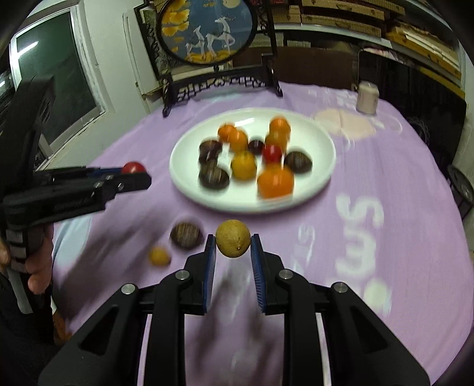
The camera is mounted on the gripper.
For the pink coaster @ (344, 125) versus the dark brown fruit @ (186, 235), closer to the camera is the dark brown fruit.
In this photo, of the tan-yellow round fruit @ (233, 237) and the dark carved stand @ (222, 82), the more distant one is the dark carved stand.
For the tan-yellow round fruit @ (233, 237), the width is 23 millimetres.
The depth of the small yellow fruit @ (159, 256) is 177 millimetres.
